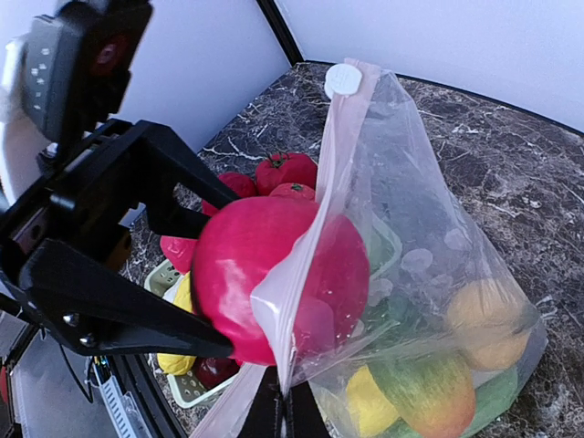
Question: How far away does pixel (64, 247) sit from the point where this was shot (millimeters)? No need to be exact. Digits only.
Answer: 90

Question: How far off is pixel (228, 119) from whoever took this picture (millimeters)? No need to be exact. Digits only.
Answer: 772

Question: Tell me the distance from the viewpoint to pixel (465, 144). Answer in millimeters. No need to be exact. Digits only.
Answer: 410

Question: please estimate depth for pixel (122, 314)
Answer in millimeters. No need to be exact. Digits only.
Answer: 92

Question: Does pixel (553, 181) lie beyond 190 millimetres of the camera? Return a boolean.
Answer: True

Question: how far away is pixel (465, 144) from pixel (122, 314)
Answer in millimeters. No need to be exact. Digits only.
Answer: 480

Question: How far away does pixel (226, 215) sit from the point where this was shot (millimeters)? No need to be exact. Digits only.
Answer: 116

